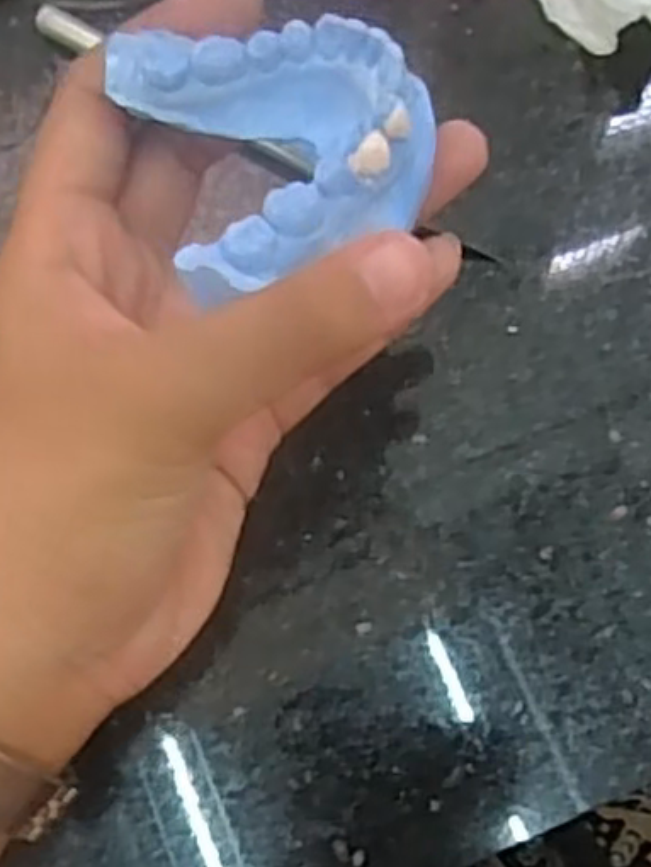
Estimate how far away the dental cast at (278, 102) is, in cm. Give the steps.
Endpoints: (102, 91), (429, 91)
Actual size ≈ 6.2 cm
Apparent size = 429 − 102 = 327 px
Focal length ≈ 1090 px
Distance = focal length × actual size ÷ apparent size = 1090 × 6.2 ÷ 327 = 20.7 cm
